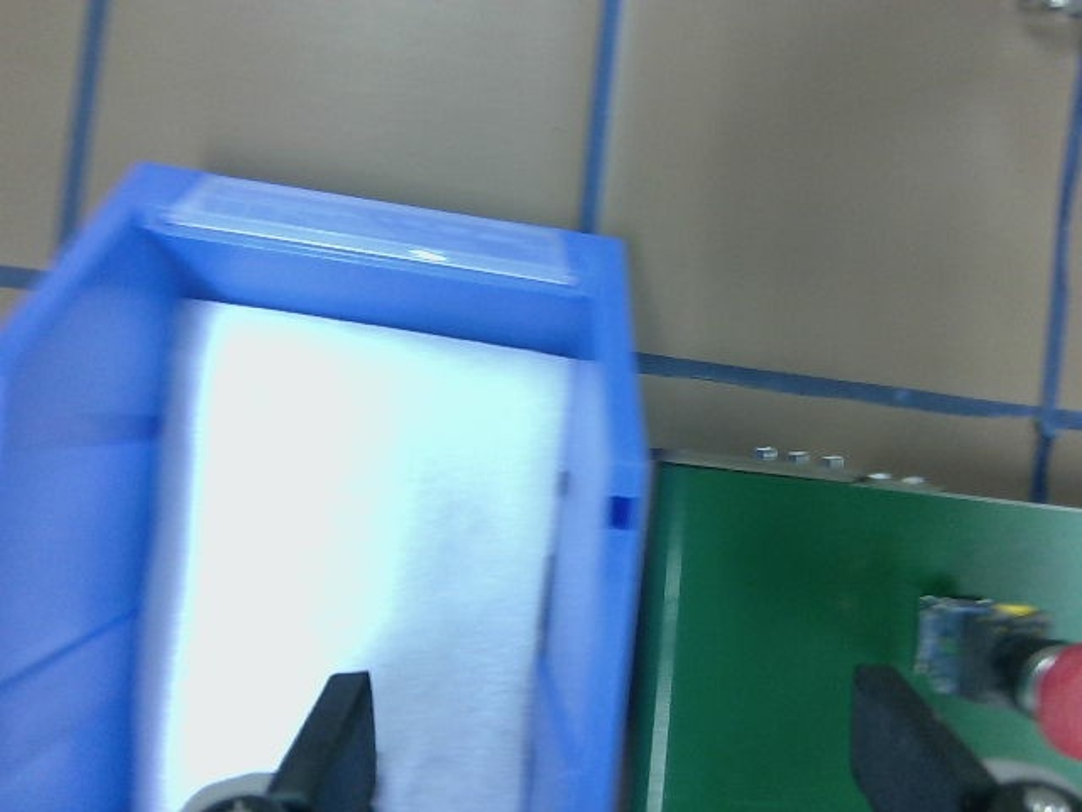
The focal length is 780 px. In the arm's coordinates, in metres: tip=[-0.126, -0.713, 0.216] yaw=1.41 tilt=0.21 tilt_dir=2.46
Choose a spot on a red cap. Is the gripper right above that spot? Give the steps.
Red cap: pixel (1054, 723)
Where the gripper would land: (535, 568)
Error right in the image ≈ 0.160 m
Error up in the image ≈ -0.042 m
Image right, in the arm's axes = (cos(yaw), sin(yaw)) = (cos(1.41), sin(1.41)) = (0.160, 0.987)
Image up, in the arm's axes = (-sin(yaw), cos(yaw)) = (-0.987, 0.160)
Move = error right · image right + error up · image up = 0.160 · (0.160, 0.987) + (-0.042) · (-0.987, 0.160) = (0.067, 0.151) m
New position = tip + move = (-0.126, -0.713) + (0.067, 0.151) = (-0.059, -0.562) m
Distance to move = √(0.067² + 0.151²) = 0.165 m
Lined up (within 0.02 m)? 0.165 ≥ 0.02, so no
